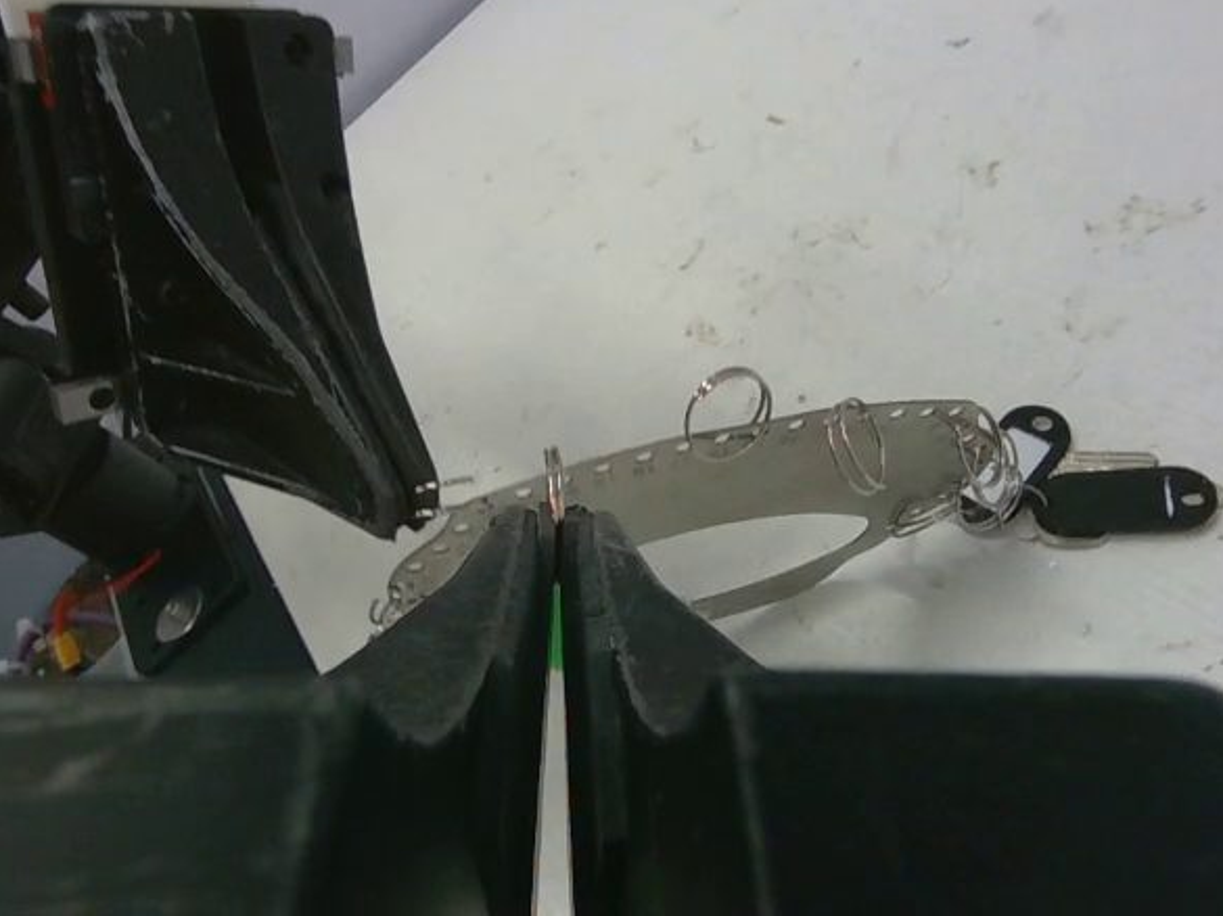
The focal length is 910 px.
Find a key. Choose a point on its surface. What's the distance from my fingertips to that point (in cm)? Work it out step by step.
Where the fingertips would meet: pixel (556, 524), depth ≈ 14.9 cm
Key: pixel (1138, 498), depth ≈ 26.8 cm
Ahead = object depth - fingertip depth = 26.8 - 14.9 = 11.9 cm
Right of the fingertips ≈ 17.1 cm
Down from the fingertips ≈ 0.7 cm
Total distance = sqrt(ahead^2 + right^2 + down^2) = sqrt(11.9^2 + 17.1^2 + 0.7^2) = 20.8 cm
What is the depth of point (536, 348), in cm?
45.6
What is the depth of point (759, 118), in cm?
47.7
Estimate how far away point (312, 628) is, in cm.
41.9
